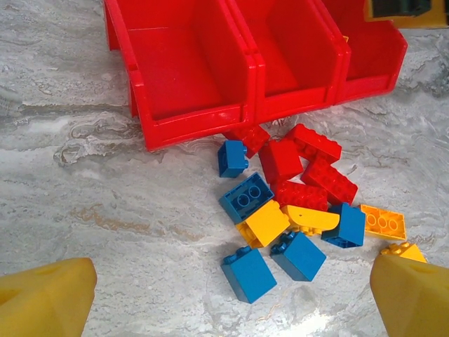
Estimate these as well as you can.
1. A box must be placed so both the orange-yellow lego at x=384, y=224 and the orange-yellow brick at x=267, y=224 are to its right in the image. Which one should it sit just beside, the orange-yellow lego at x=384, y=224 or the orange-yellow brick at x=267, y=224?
the orange-yellow brick
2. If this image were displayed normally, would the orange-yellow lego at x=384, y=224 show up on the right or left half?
right
